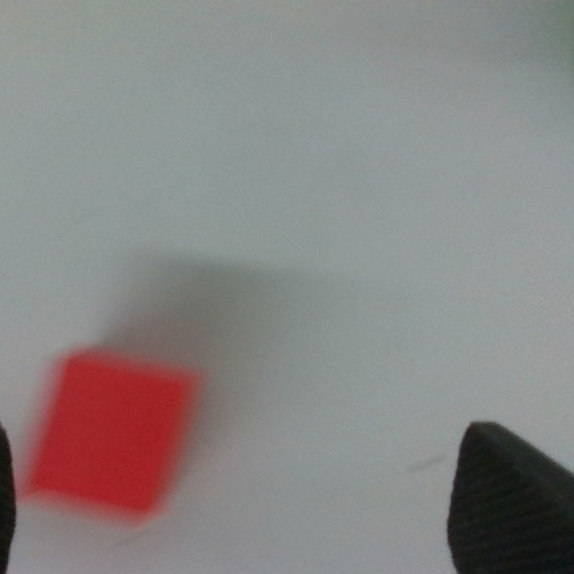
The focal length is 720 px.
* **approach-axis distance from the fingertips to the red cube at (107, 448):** 10.0 centimeters.
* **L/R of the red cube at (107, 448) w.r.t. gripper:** Left.
